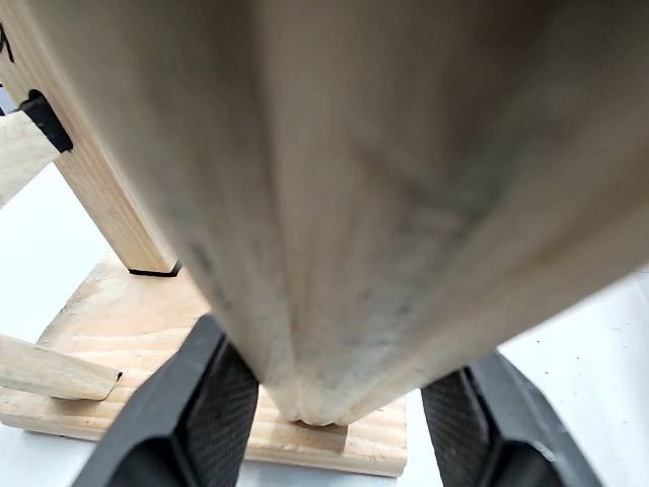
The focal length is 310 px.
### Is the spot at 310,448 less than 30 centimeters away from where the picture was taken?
yep

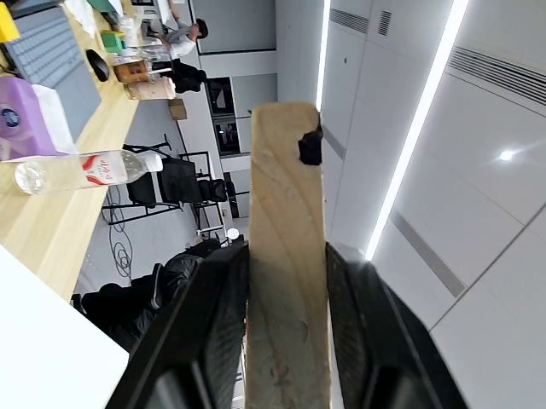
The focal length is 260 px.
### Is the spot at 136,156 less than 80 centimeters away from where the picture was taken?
yep

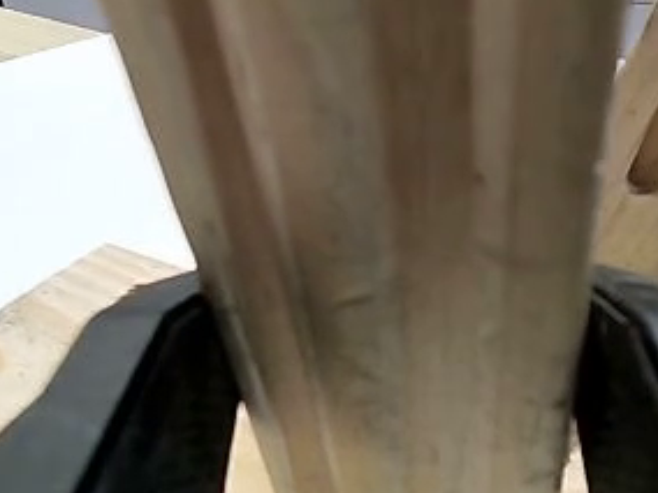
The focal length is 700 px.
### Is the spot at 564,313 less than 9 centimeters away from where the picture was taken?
yep

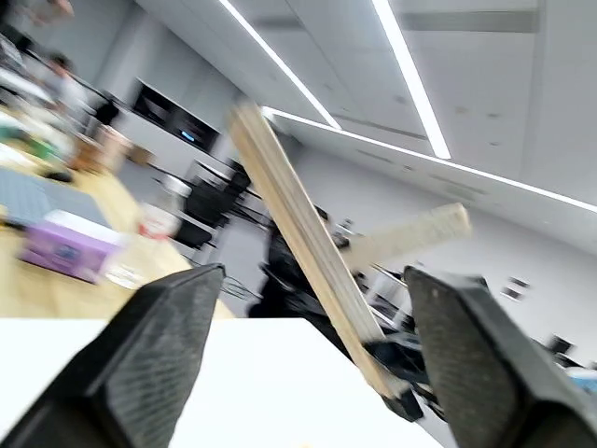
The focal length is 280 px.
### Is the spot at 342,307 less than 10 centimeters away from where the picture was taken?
nope

